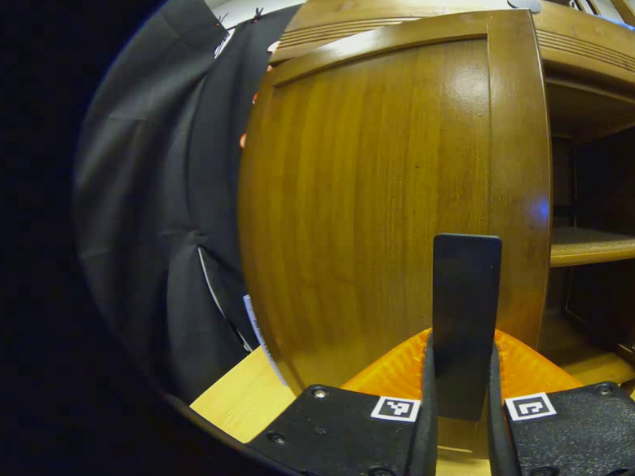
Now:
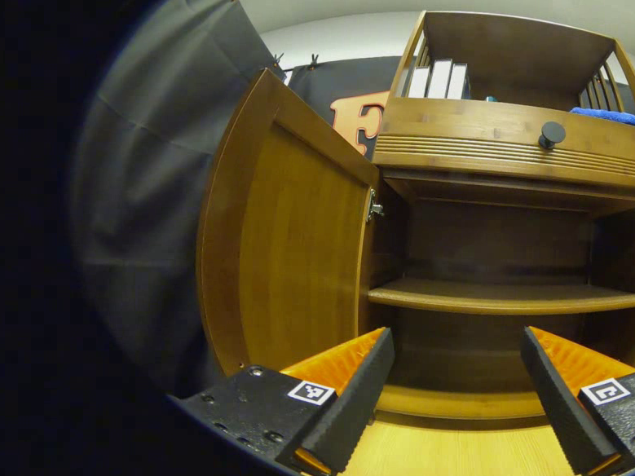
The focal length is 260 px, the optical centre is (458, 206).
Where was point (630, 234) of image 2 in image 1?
[626, 163]
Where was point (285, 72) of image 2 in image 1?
[228, 30]
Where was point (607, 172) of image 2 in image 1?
[604, 63]
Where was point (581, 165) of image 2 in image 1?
[568, 50]
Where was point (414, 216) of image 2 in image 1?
hidden
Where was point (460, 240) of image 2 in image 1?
hidden
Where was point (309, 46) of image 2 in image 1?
[257, 4]
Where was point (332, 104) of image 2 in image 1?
[269, 47]
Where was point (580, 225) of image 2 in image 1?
[560, 157]
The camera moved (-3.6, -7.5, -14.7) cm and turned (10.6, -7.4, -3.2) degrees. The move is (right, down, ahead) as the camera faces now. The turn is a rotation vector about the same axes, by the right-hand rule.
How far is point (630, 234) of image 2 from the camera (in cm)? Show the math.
Same point in image 1: (626, 163)
Lens distortion: too large to triangulate
Depth ~ 50.1 cm
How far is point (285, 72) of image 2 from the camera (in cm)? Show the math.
Same point in image 1: (228, 30)
Lens distortion: too large to triangulate
Depth ~ 93.7 cm
